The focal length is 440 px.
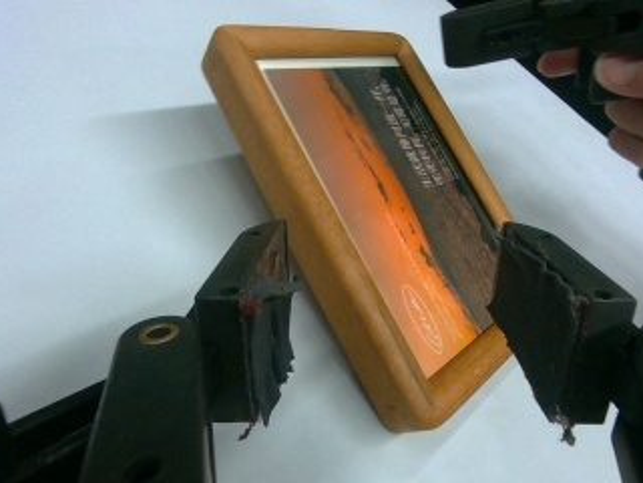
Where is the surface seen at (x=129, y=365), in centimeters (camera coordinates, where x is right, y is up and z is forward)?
(-2.6, -1.7, 6.2)

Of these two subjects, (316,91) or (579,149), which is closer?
(316,91)

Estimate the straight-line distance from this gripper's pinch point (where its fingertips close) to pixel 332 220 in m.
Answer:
0.05

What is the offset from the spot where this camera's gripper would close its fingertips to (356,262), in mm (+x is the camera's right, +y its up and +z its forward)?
(-5, 0, 47)

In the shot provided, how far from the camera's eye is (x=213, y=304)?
0.237ft

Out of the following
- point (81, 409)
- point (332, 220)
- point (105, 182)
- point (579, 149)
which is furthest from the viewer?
point (579, 149)

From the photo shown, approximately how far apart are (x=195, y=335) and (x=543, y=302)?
0.206 ft

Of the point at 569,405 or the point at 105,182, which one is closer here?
the point at 569,405

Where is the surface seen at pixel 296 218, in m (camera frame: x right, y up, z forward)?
(-0.009, 0.009, 0.164)

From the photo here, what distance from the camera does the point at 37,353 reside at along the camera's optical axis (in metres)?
0.14

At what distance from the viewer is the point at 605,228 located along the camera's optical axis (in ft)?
1.06

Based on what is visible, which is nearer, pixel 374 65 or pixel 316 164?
pixel 316 164

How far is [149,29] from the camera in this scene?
0.871ft

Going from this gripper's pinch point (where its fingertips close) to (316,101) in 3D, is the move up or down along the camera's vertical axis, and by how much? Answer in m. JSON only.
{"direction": "up", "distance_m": 0.068}

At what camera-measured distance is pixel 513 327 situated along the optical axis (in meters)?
0.09

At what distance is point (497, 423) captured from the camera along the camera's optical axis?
0.589ft

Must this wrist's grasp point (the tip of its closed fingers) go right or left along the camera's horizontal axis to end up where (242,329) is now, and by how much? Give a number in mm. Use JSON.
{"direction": "left", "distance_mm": 31}

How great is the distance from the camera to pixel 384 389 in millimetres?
155

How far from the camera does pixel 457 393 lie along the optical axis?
158 mm

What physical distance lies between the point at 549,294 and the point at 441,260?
0.362 feet

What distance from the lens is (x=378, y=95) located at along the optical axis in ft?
0.70

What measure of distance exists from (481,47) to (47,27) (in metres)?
0.22

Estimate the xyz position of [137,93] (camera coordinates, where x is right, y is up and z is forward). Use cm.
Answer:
(-9.2, 7.4, 22.6)

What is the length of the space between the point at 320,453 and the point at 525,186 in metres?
0.26

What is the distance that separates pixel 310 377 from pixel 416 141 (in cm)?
12.3

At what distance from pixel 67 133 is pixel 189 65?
89 mm

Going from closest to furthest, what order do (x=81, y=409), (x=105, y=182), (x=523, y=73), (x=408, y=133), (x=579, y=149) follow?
(x=81, y=409) < (x=105, y=182) < (x=408, y=133) < (x=579, y=149) < (x=523, y=73)
